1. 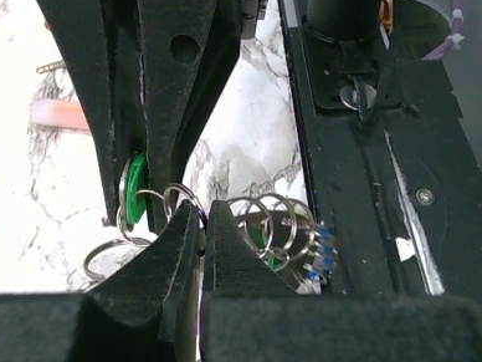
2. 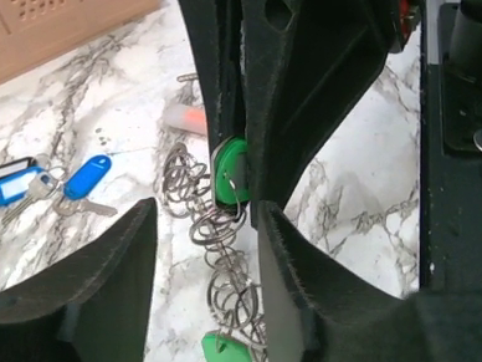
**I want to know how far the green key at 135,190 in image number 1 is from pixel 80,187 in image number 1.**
About 0.212 metres.

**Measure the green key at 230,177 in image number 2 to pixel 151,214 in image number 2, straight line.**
Roughly 0.031 metres.

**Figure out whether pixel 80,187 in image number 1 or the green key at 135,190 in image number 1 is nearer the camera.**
The green key at 135,190 in image number 1 is closest.

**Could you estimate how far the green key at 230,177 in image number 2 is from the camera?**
Its depth is about 0.160 metres.

